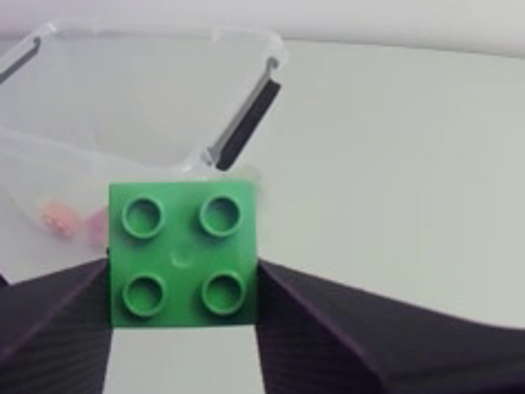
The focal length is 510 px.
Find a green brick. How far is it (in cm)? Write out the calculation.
Pixel: (183, 221)
Edge pixels: (110, 253), (254, 253)
Size in pixels = 254 - 110 = 144 px
Actual size ≈ 3.2 cm
Depth = focal length × actual size / size in pixels = 510 × 3.2 / 144 = 11.3 cm
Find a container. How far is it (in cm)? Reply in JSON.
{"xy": [114, 101], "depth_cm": 56.8}
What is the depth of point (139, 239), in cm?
10.9
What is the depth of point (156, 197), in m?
0.111
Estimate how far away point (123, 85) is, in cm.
54.6
